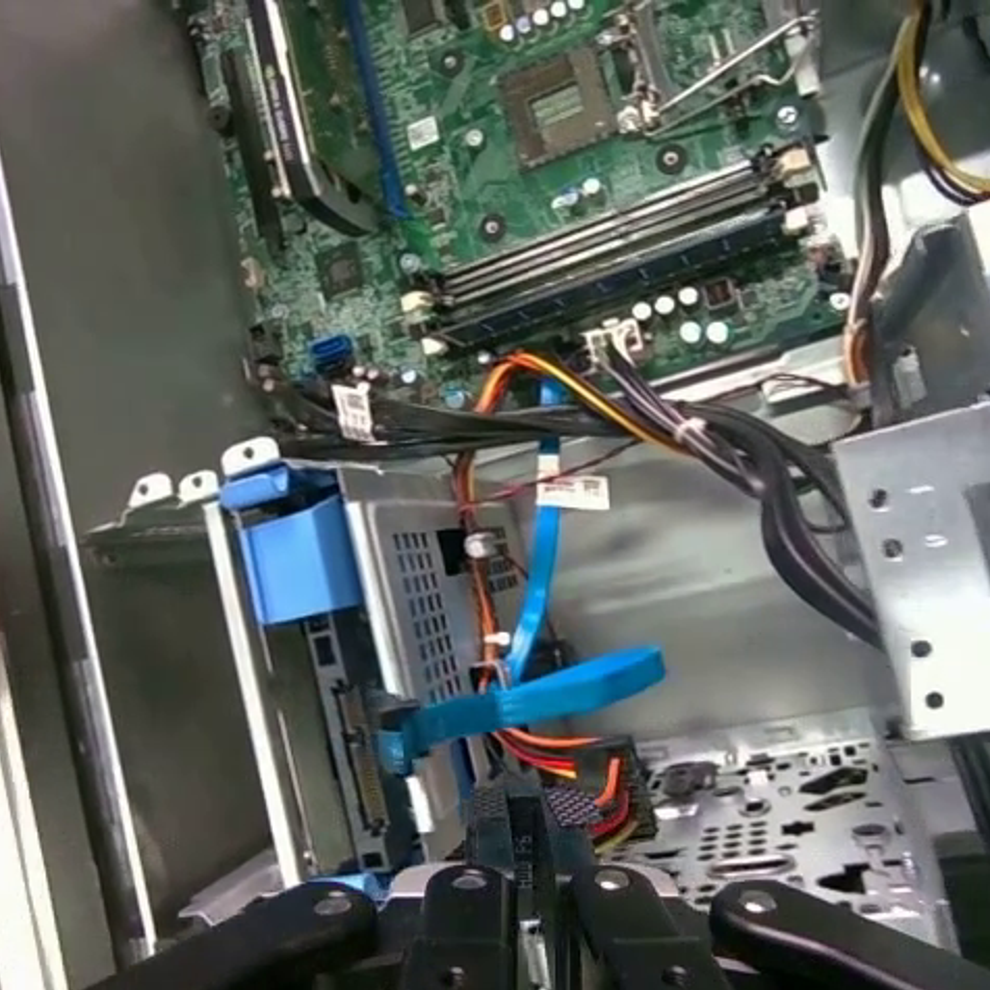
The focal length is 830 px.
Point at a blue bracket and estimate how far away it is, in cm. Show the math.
Position in the image: (587, 687)
Edge pixels: (380, 752), (661, 656)
Size in the image = sqrt((661 - 380)^2 + (752 - 656)^2) = 297 px
Real size ≈ 7.7 cm
Depth = focal length * real size / size in the image = 830 * 7.7 / 297 = 21.5 cm
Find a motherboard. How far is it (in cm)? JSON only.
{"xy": [471, 181], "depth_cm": 34.5}
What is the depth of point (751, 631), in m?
0.324
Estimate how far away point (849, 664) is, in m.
0.311
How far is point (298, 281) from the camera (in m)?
0.373
